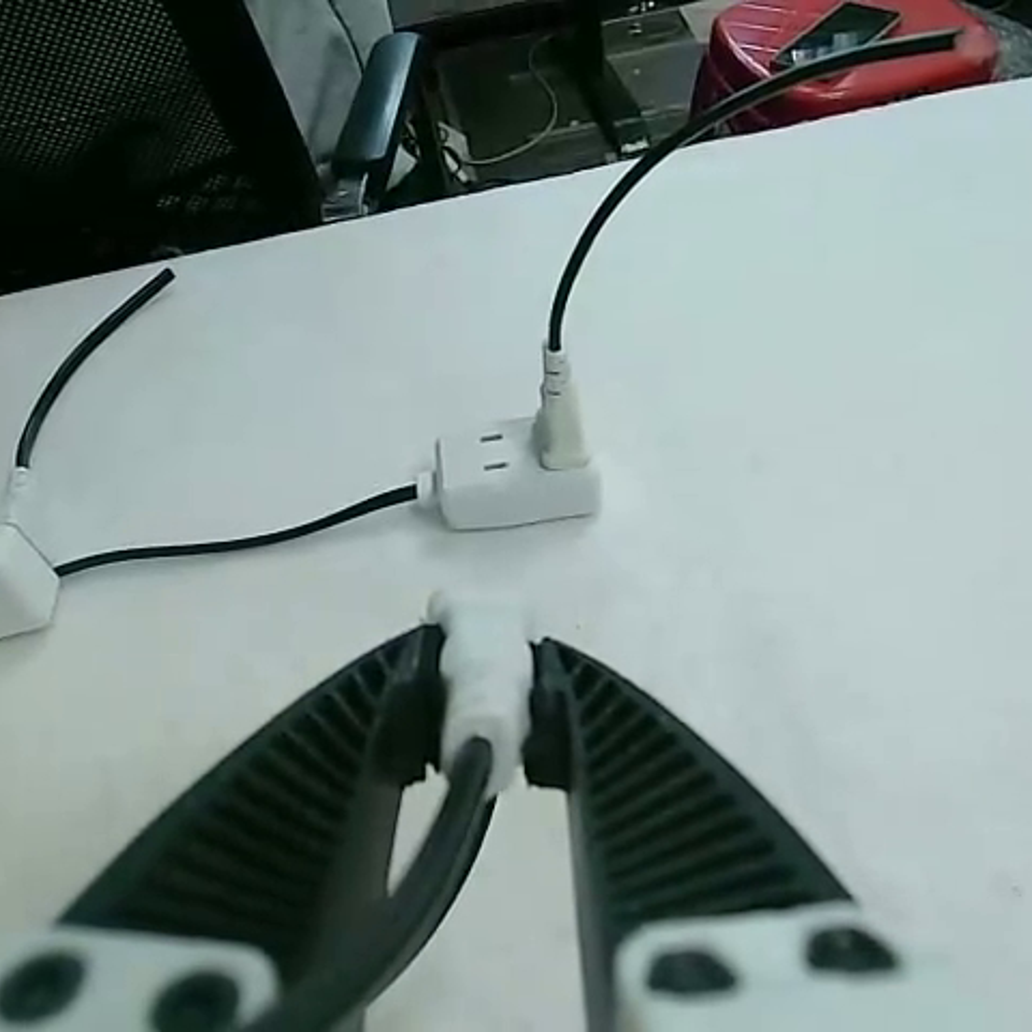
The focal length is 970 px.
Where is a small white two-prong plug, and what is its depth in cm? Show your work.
Location: (480, 633)
Edge pixels: (446, 694), (532, 686)
Span in pixels = sqrt((532 - 446)**2 + (694 - 686)**2) = 86 px
Real span ~ 1.1 cm
Distance = focal length * real span / span in pixels = 970 * 1.1 / 86 = 12.4 cm
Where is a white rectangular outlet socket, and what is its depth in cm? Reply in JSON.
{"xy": [502, 491], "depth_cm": 28.6}
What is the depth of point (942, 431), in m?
0.296
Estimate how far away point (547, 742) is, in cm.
11.7
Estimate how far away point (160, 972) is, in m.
0.073
